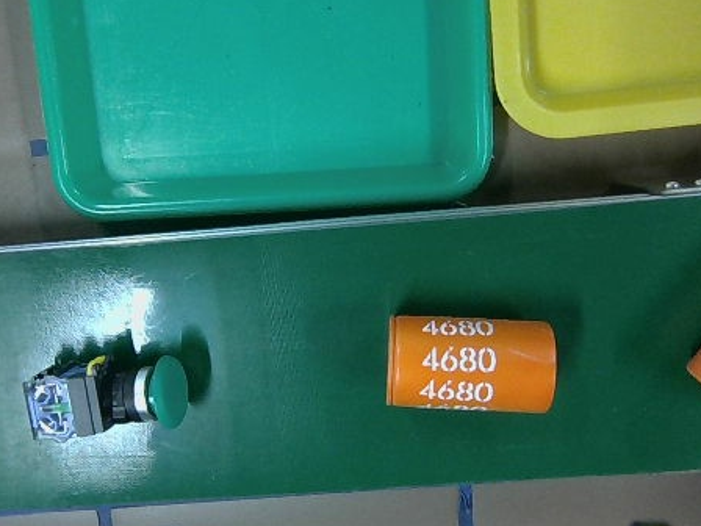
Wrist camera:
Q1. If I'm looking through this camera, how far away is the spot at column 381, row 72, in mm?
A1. 425 mm.

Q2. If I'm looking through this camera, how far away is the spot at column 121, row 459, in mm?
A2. 408 mm.

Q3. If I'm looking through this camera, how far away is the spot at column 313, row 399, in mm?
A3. 396 mm.

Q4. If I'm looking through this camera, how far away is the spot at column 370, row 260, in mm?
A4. 378 mm.

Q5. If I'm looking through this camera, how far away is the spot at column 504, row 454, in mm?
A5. 396 mm.

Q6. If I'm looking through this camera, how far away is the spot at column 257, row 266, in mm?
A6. 382 mm.

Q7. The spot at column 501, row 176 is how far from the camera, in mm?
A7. 436 mm.

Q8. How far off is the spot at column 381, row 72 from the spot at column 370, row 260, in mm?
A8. 119 mm.

